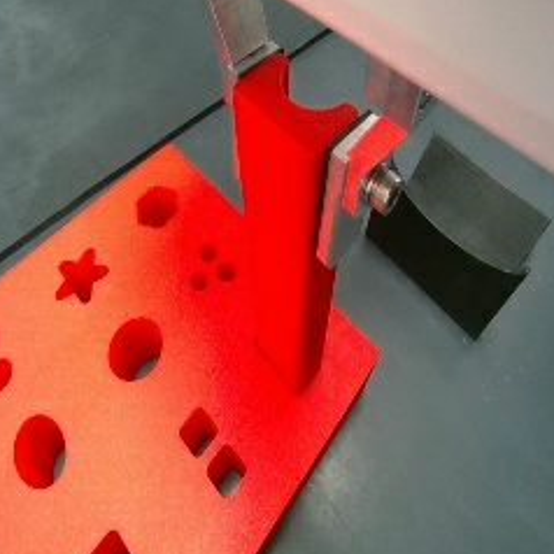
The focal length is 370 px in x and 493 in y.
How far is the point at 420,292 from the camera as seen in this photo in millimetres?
330

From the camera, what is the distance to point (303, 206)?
0.414 ft

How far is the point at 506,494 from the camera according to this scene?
0.852ft

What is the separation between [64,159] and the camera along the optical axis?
34.6cm

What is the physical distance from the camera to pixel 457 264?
289mm

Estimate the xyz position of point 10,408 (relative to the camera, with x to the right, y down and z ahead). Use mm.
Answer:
(-166, 62, 222)

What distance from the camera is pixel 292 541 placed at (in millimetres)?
242

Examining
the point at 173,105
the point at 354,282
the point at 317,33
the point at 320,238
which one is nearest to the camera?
the point at 320,238

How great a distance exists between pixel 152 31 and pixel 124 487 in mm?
335

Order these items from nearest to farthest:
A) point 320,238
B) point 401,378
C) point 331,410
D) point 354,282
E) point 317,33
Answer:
point 320,238, point 331,410, point 401,378, point 354,282, point 317,33

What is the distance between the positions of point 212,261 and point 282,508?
148mm

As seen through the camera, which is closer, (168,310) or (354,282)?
(168,310)

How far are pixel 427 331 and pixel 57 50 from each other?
389mm

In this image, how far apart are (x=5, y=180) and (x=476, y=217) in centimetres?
44.0

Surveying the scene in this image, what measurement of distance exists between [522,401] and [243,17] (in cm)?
29.9

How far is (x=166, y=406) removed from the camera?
227mm

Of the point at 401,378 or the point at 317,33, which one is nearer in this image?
the point at 401,378

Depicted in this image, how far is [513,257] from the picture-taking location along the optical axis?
33.7cm

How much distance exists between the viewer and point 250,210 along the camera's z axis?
15.7 centimetres

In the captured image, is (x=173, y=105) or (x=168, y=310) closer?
(x=168, y=310)

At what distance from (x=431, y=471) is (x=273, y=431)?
4.97 inches

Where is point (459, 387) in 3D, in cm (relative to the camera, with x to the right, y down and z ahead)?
(14.6, 6.6, 29.2)

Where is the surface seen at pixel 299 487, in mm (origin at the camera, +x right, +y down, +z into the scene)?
(13, 96, 221)
